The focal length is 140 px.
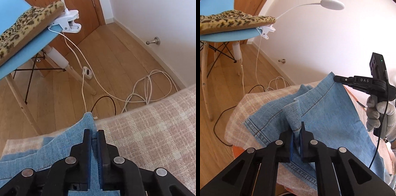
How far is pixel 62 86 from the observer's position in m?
0.847

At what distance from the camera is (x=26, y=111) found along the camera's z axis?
550 mm

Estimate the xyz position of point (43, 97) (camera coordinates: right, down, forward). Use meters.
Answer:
(-0.343, -0.002, 0.834)

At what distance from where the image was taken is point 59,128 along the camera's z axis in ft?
2.191

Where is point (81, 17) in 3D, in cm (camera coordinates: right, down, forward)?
(-13.4, -68.2, 102.7)

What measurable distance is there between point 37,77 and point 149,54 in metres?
0.822

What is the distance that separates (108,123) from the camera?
0.716 ft

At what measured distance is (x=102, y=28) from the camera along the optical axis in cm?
119.8

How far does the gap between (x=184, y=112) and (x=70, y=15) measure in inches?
15.24

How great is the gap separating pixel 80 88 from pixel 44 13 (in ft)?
1.708

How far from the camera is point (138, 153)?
16.6 cm

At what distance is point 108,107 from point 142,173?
60.0 centimetres

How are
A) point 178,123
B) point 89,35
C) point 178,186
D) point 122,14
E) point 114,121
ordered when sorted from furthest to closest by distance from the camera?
1. point 89,35
2. point 122,14
3. point 114,121
4. point 178,123
5. point 178,186

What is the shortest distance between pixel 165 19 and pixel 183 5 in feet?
0.527

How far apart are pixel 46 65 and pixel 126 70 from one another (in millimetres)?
560

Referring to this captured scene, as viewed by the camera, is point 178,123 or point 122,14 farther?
point 122,14

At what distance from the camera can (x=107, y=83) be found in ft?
2.504

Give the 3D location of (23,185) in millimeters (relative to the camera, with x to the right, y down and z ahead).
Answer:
(-37, 45, 53)

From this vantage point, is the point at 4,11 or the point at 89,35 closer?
the point at 4,11

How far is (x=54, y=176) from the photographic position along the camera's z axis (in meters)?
0.062

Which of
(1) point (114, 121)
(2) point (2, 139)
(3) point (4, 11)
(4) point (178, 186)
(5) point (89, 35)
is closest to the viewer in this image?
(4) point (178, 186)

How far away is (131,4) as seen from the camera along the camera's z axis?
29.10 inches

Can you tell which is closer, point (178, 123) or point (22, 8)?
point (178, 123)
